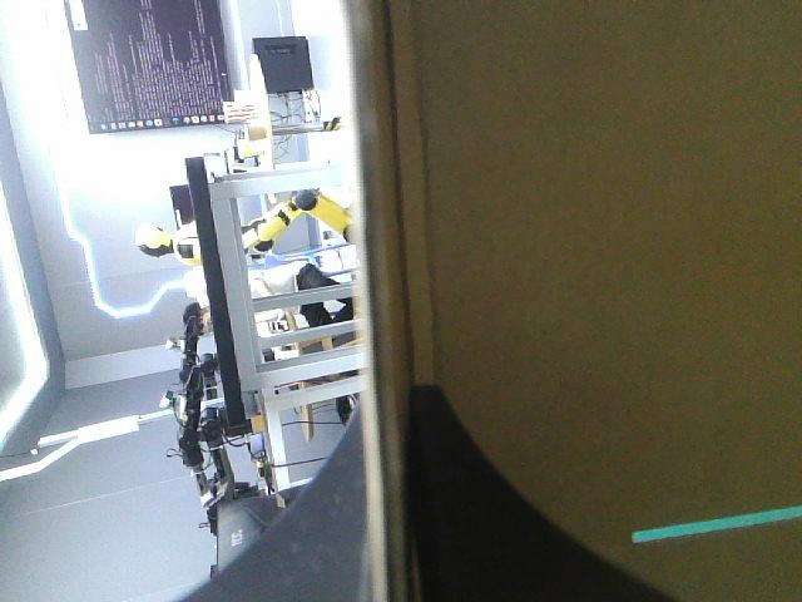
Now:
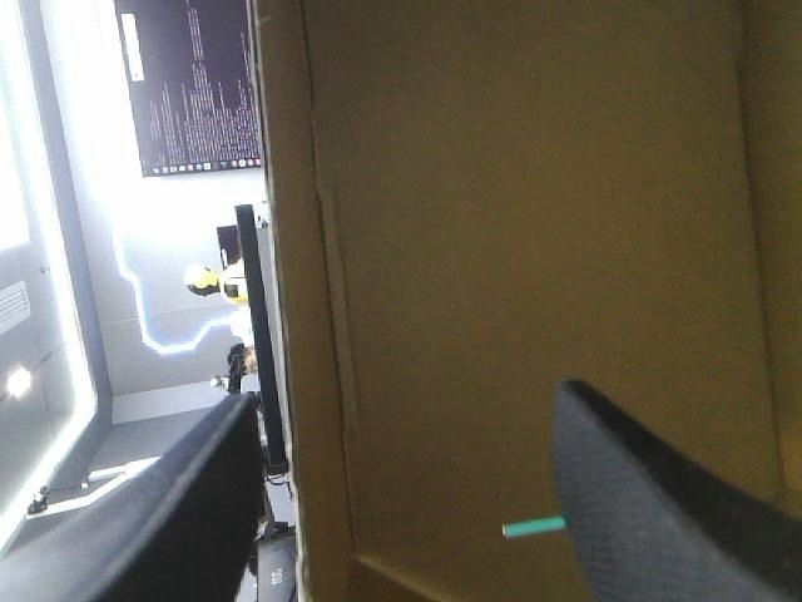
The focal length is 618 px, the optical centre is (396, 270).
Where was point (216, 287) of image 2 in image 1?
[169, 248]
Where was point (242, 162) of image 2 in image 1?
[195, 118]
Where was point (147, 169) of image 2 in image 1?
[93, 126]
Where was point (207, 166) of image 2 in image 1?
[158, 122]
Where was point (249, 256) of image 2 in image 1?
[201, 213]
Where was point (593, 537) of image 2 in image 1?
on the gripper
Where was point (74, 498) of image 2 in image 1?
[25, 464]
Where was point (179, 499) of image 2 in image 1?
on the gripper
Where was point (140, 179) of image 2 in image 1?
[87, 137]
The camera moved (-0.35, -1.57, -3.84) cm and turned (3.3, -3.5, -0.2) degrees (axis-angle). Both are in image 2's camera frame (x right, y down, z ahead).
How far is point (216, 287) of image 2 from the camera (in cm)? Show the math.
Match in image 1: (169, 248)
Lens distortion: small
Without the rotation = (169, 248) rotated by (-3.3, 3.5, 0.2) degrees = (211, 283)
Shift in x = 211 − 216 = -5 px, too small to triangulate
Depth by eye ≈ 284.8 cm
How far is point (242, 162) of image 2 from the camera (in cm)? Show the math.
Match in image 1: (195, 118)
Lens distortion: small
Without the rotation = (195, 118) rotated by (-3.3, 3.5, 0.2) degrees = (239, 157)
Shift in y = 157 − 162 = -5 px, too small to triangulate
Depth by eye ≈ 392.7 cm
